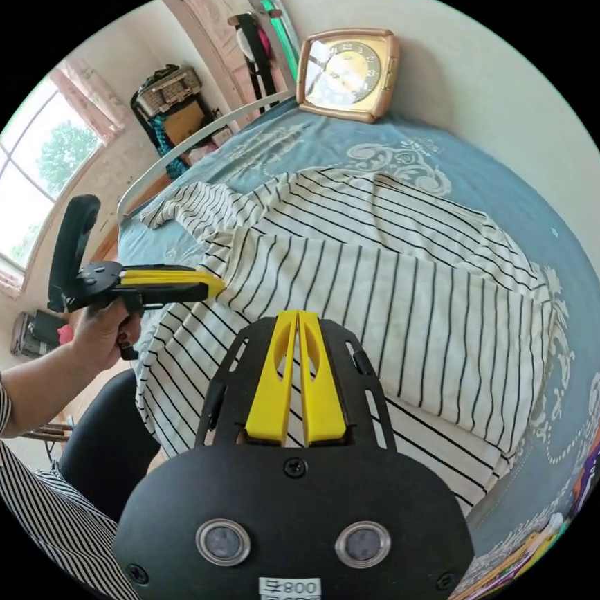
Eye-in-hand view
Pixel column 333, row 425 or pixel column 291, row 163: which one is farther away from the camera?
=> pixel column 291, row 163
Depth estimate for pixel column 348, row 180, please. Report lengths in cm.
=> 35.0 cm
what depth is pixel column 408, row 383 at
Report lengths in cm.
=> 19.5 cm
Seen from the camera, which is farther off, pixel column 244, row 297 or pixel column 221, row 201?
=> pixel column 221, row 201
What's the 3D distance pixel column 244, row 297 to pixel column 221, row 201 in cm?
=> 27.8 cm
